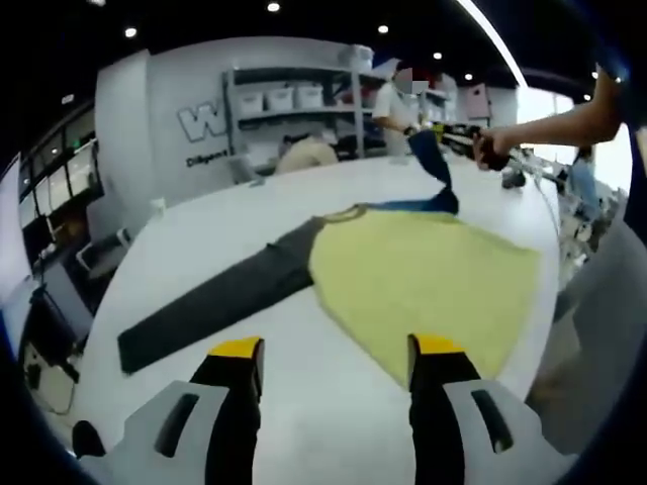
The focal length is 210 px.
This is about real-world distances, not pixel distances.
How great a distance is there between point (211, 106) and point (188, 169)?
2.674ft

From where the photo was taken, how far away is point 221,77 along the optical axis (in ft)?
5.886

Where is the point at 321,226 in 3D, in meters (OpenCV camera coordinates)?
(-0.014, -0.033, 0.444)

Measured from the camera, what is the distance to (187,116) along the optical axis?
1793 millimetres

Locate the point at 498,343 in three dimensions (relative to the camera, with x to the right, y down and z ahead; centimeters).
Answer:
(18.5, 10.9, 16.0)

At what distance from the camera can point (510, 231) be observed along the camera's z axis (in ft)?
1.200

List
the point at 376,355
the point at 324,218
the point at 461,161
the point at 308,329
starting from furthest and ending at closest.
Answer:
the point at 461,161 → the point at 324,218 → the point at 308,329 → the point at 376,355

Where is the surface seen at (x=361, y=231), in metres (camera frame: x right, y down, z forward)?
(0.063, -0.021, 0.411)

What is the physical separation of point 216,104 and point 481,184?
272.9 cm

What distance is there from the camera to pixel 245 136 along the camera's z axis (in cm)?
229.7

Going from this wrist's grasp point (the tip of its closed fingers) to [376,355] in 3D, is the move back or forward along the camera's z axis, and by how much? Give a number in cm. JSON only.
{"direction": "forward", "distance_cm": 6.1}

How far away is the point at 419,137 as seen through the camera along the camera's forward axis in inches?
16.76

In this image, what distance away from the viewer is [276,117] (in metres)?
2.402

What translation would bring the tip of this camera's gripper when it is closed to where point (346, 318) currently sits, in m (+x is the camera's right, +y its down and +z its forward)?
(0.022, 0.034, 0.106)

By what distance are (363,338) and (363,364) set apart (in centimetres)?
3.0

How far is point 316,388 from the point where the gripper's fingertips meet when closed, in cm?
8.7

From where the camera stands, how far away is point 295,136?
265.9 cm

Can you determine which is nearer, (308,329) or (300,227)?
(308,329)

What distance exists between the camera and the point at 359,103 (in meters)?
2.249

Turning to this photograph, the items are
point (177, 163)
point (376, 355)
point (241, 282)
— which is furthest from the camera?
point (177, 163)

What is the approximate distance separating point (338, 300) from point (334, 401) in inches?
4.98

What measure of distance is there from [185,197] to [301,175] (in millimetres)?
1999

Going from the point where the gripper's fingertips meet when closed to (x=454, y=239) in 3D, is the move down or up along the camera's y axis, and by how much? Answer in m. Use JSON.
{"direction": "up", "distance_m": 0.056}

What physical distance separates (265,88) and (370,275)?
2.816 metres

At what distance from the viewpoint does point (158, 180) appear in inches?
70.32

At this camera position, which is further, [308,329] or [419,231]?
[419,231]

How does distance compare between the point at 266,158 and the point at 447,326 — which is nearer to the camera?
the point at 447,326
